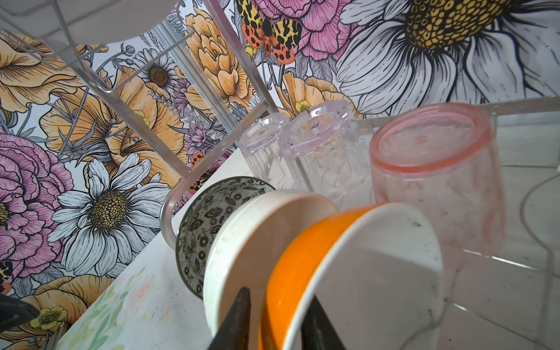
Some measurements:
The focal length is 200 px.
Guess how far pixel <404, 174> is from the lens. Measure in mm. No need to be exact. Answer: 103 mm
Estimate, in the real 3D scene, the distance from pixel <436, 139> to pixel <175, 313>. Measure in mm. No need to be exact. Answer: 397 mm
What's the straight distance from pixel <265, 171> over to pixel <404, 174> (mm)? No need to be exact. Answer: 151 mm
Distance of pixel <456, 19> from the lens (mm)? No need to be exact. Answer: 224 mm
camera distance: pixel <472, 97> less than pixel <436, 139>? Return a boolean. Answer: false
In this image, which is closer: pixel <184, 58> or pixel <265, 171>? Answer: pixel <265, 171>
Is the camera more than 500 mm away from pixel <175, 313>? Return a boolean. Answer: false
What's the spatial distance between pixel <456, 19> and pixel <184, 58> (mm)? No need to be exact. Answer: 659 mm
